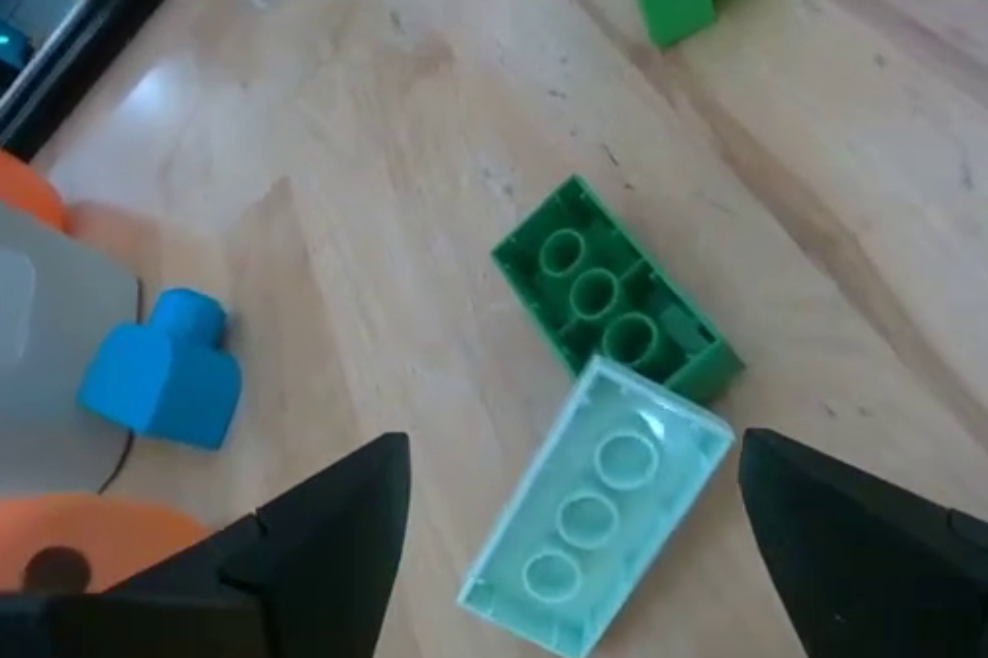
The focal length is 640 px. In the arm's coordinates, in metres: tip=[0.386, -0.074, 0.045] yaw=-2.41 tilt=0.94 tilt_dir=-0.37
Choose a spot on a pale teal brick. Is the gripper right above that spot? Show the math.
Pale teal brick: pixel (596, 511)
Spot straight below the gripper: (631, 482)
Gap right in the image ≈ -0.009 m
Gap up in the image ≈ -0.004 m
Image right, in the arm's axes = (cos(yaw), sin(yaw)) = (cos(-2.41), sin(-2.41)) = (-0.744, -0.668)
Image up, in the arm's axes = (-sin(yaw), cos(yaw)) = (0.668, -0.744)
Move = gap right * image right + gap up * image up = -0.009 * (-0.744, -0.668) + (-0.004) * (0.668, -0.744) = (0.004, 0.009) m
New position = tip + move = (0.386, -0.074) + (0.004, 0.009) = (0.390, -0.065) m
Length of the move = sqrt(0.004^2 + 0.009^2) = 0.010 m
Lined up (within 0.02 m)? 0.010 < 0.02, so yes
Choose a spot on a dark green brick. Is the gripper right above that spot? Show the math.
Dark green brick: pixel (615, 317)
Spot straight below the gripper: (631, 482)
Gap right in the image ≈ 0.000 m
Gap up in the image ≈ 0.039 m
Image right, in the arm's axes = (cos(yaw), sin(yaw)) = (cos(-2.41), sin(-2.41)) = (-0.744, -0.668)
Image up, in the arm's axes = (-sin(yaw), cos(yaw)) = (0.668, -0.744)
Move = gap right * image right + gap up * image up = 0.000 * (-0.744, -0.668) + 0.039 * (0.668, -0.744) = (0.026, -0.029) m
New position = tip + move = (0.386, -0.074) + (0.026, -0.029) = (0.412, -0.103) m
Length of the move = sqrt(0.026^2 + (-0.029)^2) = 0.039 m
Lined up (within 0.02 m)? 0.039 >= 0.02, so no
